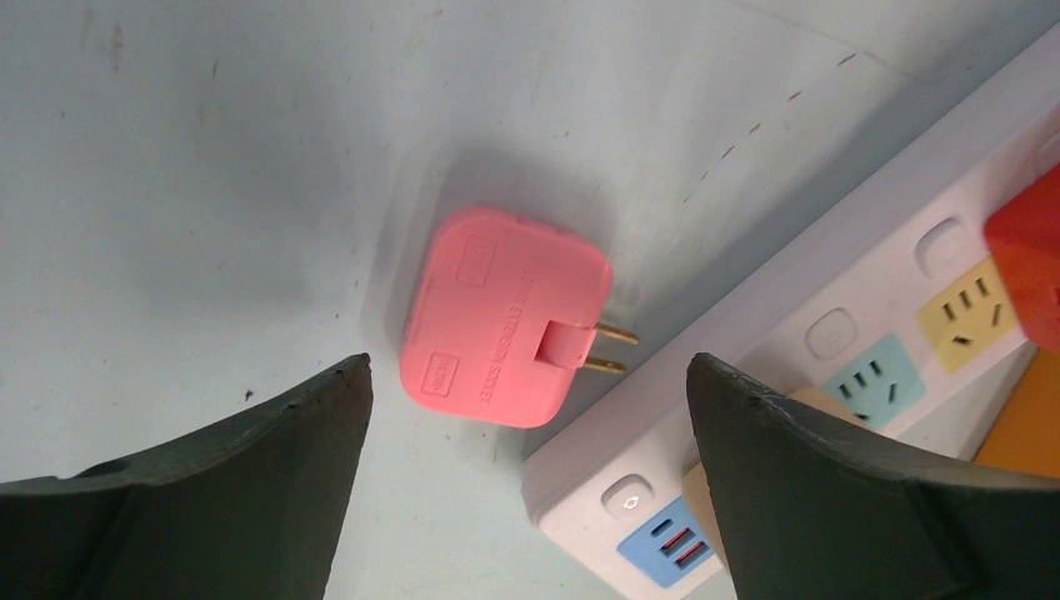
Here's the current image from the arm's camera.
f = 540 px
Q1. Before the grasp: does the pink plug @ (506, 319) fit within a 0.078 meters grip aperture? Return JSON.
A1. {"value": true}

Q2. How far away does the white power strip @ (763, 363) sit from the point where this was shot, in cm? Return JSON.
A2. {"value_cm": 16.8}

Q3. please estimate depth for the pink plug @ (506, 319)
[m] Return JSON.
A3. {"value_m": 0.162}

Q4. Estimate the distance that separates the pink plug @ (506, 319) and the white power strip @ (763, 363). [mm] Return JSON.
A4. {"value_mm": 82}

